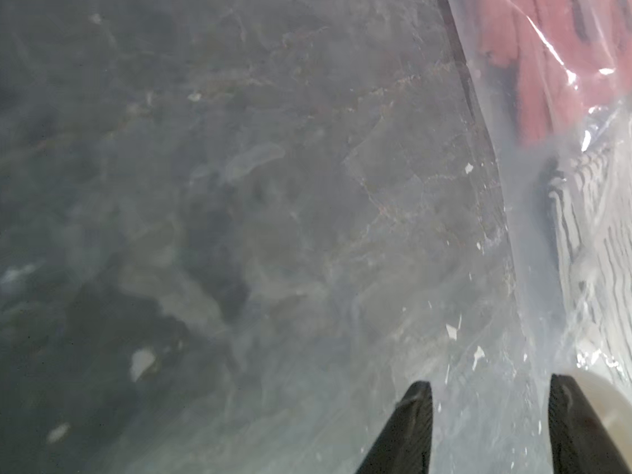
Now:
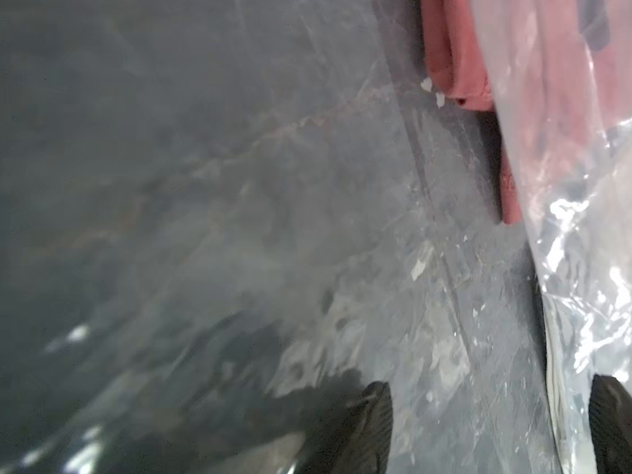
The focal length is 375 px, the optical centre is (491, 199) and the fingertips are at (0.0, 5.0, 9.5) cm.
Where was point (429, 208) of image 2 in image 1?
[476, 133]
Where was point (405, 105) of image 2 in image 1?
[462, 73]
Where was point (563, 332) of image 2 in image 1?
[570, 237]
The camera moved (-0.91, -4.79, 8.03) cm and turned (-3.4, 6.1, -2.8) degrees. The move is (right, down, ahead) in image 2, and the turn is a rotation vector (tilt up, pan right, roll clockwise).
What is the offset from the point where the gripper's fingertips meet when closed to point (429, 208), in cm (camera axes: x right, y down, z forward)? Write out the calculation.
Match in image 1: (476, 133)
Lens distortion: small, but non-square pixels can throw off triangulation
Depth by eye ≈ 11.7 cm
Right of the camera = (x − centre x) × depth / focal length = (429 − 491) × 11.7 / 375 = -1.9 cm
Down from the camera = (y − centre y) × depth / focal length = (208 − 199) × 11.7 / 375 = 0.3 cm
From the fingertips = (right, down, depth) − fingertips = (-1.9, 0.3, 11.7) − (0.0, 5.0, 9.5) = (-1.9, -4.7, 2.2) cm
Between the fingers? no
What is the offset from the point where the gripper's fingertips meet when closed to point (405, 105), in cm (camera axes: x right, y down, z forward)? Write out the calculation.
Match in image 1: (462, 73)
Lens distortion: small, but non-square pixels can throw off triangulation
Depth by eye ≈ 10.8 cm
Right of the camera ≈ -2.5 cm
Down from the camera ≈ -2.5 cm
From the fingertips = (right, down, depth) − fingertips = (-2.5, -2.5, 10.8) − (0.0, 5.0, 9.5) = (-2.5, -7.5, 1.3) cm
Between the fingers? no
